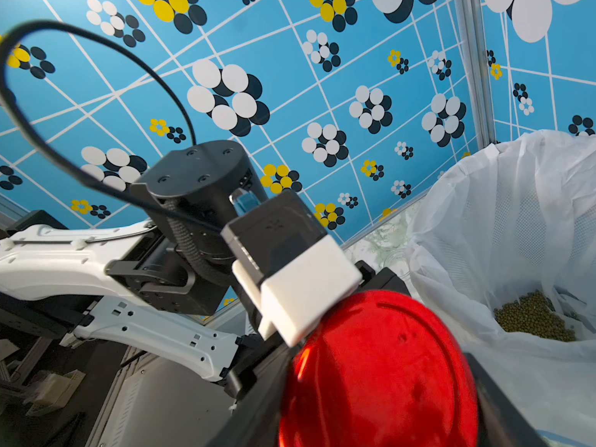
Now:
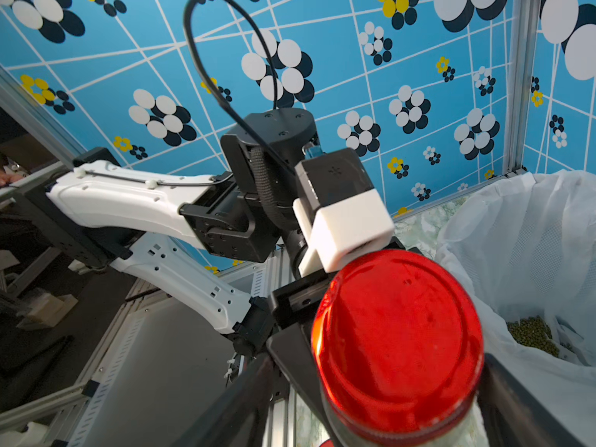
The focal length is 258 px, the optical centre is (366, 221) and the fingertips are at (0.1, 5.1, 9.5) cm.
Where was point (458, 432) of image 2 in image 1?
out of view
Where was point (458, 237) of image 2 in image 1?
[427, 227]
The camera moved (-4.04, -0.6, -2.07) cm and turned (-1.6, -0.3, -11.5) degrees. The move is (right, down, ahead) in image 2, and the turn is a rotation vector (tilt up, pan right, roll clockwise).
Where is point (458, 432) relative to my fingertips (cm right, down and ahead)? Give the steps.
Same point in image 1: out of view, so can't triangulate
Depth: about 7.7 cm
Right of the camera: about 2.7 cm
Down from the camera: about 5.9 cm
Offset = (right, down, depth) - fingertips = (2.7, 5.9, 7.7) - (0.1, 5.1, 9.5) = (2.6, 0.8, -1.8) cm
Between the fingers? maybe
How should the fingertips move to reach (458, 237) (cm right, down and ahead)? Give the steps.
Same point in image 1: (427, 227)
Lens distortion: small
With the camera's turn undone = (427, 227) rotated by (1.6, 0.3, 11.5) degrees = (427, 232)
Disparity in x = 427 - 458 = -31 px
Pixels from centre = 427 - 366 = 61 px
Depth = (focal length * move right - pixels from centre * move ahead) / disparity = (258 * (-4.04) - 61 * (-2.07)) / (-31) = (-1042.32 - (-126.27)) / (-31) = -916.05 / (-31) = 29.5 cm
Right of the camera: about 10.4 cm
Down from the camera: about 1.7 cm
Offset = (right, down, depth) - fingertips = (10.4, 1.7, 29.5) - (0.1, 5.1, 9.5) = (10.3, -3.4, 20.0) cm
Between the fingers? no
